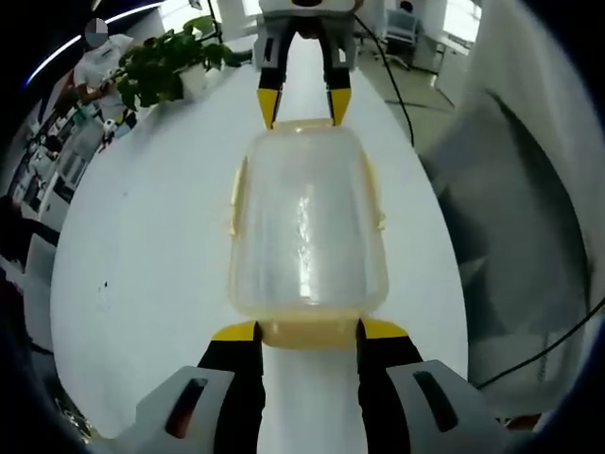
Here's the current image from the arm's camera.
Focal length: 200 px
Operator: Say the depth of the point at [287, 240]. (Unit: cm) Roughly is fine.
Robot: Roughly 20 cm
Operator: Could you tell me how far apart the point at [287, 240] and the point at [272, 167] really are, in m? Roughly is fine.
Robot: Roughly 0.09 m
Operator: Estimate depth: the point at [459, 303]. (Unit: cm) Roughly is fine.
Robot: Roughly 19 cm
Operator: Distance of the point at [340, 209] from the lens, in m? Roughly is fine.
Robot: Roughly 0.21 m
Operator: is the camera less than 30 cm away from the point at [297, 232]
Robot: Yep
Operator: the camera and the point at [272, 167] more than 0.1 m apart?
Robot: Yep
